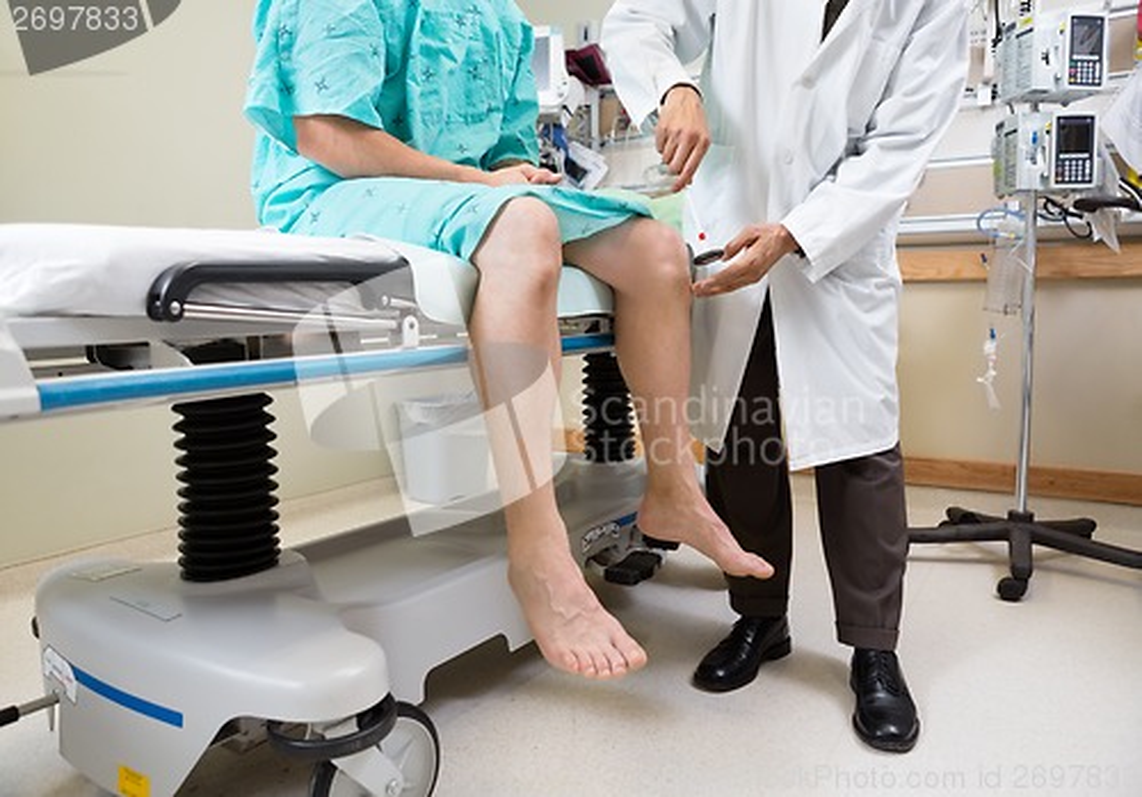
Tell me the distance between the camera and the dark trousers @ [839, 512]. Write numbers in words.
one hundred ninety-four centimetres

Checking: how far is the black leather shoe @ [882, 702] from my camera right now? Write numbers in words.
one hundred eighty-three centimetres

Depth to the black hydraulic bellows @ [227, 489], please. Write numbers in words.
one hundred seventy-seven centimetres

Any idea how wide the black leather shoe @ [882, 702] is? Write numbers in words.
nine centimetres

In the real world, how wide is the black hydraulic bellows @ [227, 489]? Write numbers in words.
thirteen centimetres

